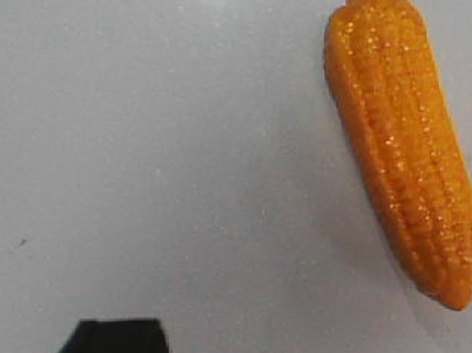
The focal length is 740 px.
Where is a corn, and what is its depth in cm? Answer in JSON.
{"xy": [403, 145], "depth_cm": 29.3}
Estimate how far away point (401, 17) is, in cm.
30.7
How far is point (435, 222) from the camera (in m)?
0.287
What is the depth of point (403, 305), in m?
0.314
